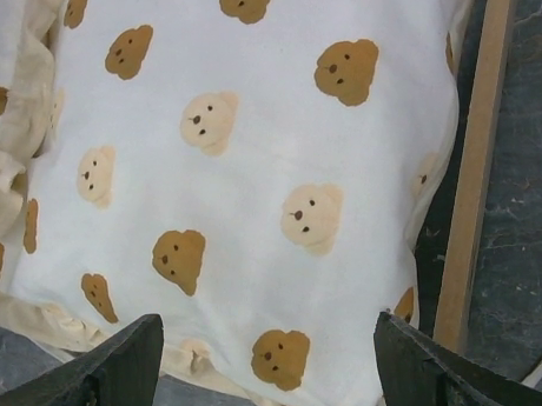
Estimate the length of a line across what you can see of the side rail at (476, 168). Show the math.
True size ≈ 1.7 cm
Edge pixels: (460, 166), (490, 170)
Size in pixels = √((490 − 460)² + (170 − 166)²) = 30 px
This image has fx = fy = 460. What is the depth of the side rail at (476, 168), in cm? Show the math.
Distance from the camera = focal length × true size / size in pixels = 460 × 1.7 / 30 = 26.1 cm
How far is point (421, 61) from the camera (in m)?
0.26
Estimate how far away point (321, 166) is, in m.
0.25
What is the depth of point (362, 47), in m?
0.25
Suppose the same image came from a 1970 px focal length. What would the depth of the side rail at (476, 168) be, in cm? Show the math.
Distance from the camera = focal length × true size / size in pixels = 1970 × 1.7 / 30 = 111.6 cm
